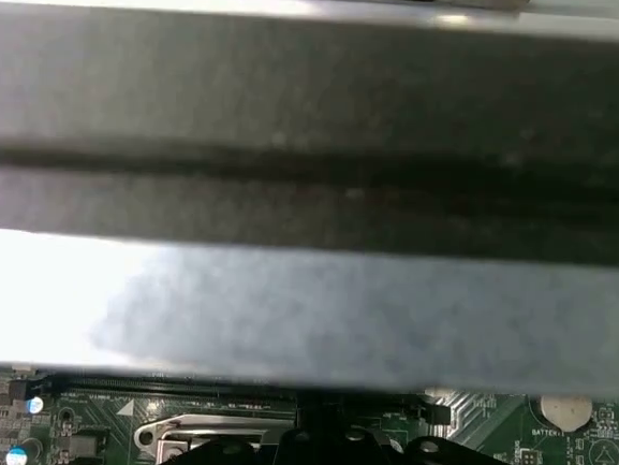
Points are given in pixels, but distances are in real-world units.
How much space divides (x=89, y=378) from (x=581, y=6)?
28.4 cm

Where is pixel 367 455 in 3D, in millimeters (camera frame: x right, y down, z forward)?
(18, 71, 133)

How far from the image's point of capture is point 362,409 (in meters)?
0.164

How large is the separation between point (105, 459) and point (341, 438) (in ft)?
0.298

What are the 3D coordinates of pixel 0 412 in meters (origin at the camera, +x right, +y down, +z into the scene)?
(-0.119, 0.070, 0.156)

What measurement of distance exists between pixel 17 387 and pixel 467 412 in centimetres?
16.7

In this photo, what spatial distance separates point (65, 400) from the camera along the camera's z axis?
0.520ft

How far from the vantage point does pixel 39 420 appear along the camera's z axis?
15.7 centimetres

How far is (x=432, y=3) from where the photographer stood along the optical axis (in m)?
0.214

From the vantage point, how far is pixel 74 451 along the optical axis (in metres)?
0.150

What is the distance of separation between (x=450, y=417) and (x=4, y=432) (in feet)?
0.553

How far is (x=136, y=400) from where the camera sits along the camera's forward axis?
16.0 centimetres

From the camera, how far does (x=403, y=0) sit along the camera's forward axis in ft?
0.700

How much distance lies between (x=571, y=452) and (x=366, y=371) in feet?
0.296

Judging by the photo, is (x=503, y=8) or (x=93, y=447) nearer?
(x=93, y=447)

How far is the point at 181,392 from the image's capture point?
16.1 centimetres

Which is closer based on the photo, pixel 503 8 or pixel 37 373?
pixel 37 373

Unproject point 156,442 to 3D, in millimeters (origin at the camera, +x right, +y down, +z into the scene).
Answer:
(-58, 80, 156)

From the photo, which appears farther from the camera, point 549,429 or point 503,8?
point 503,8

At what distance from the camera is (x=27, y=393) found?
0.144 m
